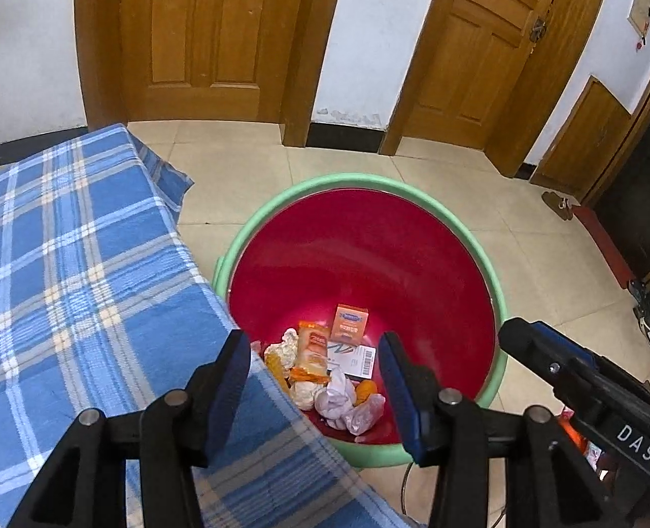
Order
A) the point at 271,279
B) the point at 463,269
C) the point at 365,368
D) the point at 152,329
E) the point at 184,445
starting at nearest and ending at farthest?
the point at 184,445, the point at 152,329, the point at 463,269, the point at 271,279, the point at 365,368

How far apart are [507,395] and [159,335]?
3.075 feet

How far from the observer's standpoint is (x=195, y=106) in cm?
122.7

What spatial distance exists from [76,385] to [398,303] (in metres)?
0.364

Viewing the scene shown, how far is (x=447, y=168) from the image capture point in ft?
4.862

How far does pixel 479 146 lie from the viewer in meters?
1.677

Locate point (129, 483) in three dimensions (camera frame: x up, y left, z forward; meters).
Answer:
(-0.107, 0.094, 0.100)

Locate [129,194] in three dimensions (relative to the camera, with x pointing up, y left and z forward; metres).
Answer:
(0.057, 0.160, 0.215)

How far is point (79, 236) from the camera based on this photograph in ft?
0.584

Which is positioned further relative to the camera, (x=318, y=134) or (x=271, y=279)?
(x=318, y=134)

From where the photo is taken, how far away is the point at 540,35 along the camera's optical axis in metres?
1.048

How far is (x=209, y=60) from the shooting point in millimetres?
1069

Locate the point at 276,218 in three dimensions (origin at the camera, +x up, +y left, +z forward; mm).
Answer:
(40, 42, 268)

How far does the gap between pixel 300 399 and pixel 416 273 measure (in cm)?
20.4

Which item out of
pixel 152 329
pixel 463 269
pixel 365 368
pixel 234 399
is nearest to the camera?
pixel 234 399

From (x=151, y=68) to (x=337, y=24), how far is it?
0.825 m

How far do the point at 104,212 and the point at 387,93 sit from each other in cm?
124.3

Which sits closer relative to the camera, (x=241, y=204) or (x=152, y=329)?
(x=152, y=329)

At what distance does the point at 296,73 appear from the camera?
3.429 feet

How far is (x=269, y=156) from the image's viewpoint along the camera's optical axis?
1.206 metres

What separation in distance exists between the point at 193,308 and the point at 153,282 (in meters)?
0.033

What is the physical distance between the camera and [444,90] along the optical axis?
4.434ft
